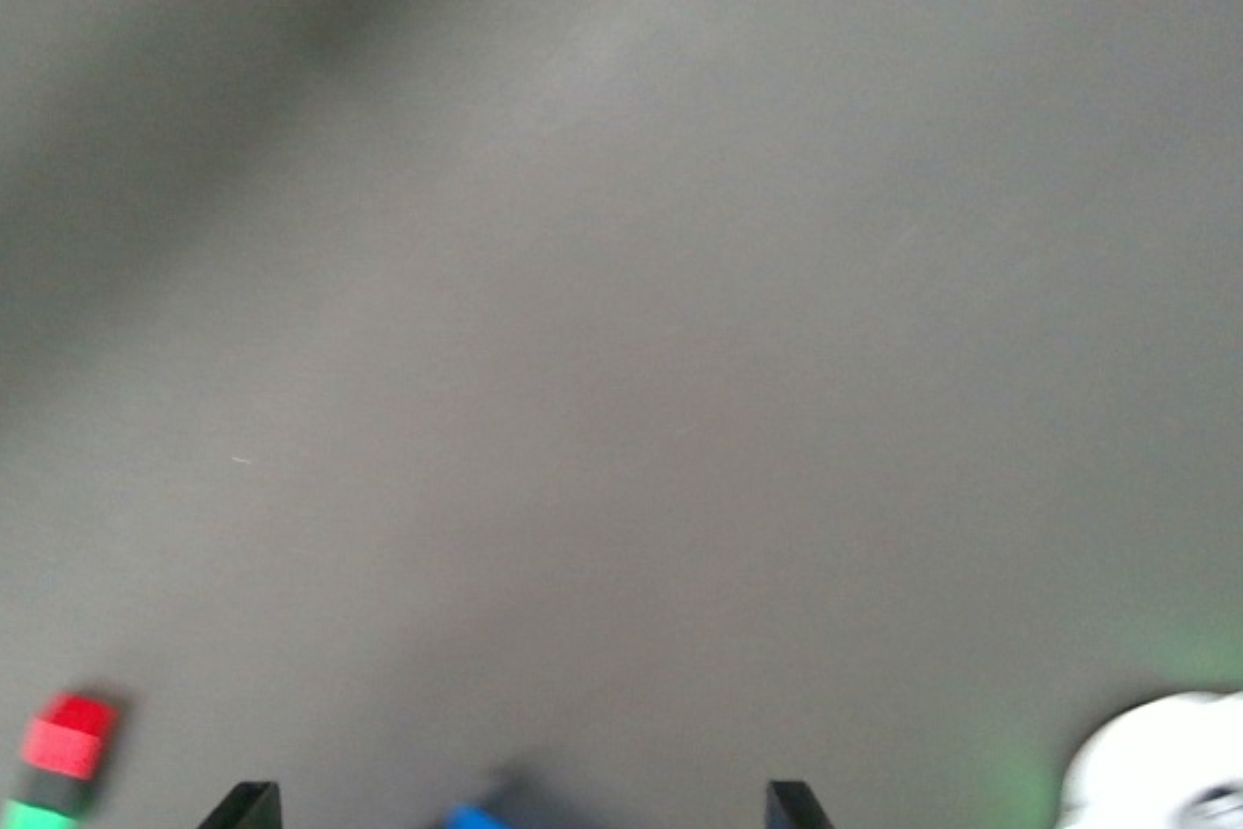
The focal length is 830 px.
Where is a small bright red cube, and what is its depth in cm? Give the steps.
Pixel: (67, 735)
Endpoints: (55, 773), (80, 697)
Span in pixels = √((80 − 55)² + (773 − 697)²) = 80 px
Actual span ≈ 5.2 cm
Distance from the camera = focal length × actual span / span in pixels = 830 × 5.2 / 80 = 54.0 cm
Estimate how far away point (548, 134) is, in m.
0.500
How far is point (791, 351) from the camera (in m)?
0.555
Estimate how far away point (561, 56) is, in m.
0.488
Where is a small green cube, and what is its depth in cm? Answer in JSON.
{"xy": [28, 827], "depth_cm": 59.2}
